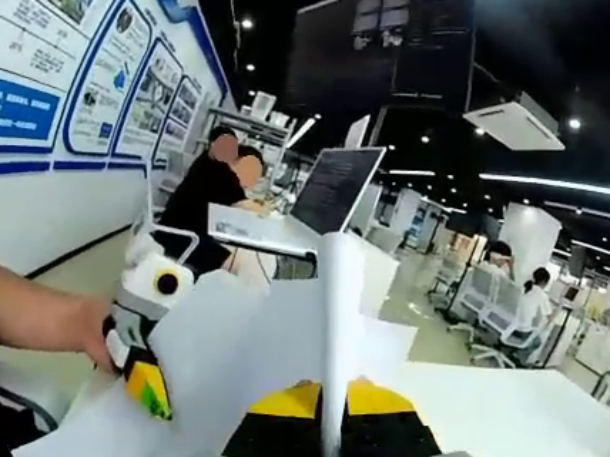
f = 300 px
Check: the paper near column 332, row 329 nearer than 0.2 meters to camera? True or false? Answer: true
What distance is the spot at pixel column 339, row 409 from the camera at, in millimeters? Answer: 82 millimeters
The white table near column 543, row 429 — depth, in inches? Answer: 13 inches
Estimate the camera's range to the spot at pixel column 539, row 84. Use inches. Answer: 79 inches
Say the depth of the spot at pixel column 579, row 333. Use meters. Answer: 3.27 meters
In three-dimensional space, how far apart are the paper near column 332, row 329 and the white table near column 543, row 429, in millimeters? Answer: 608 millimeters
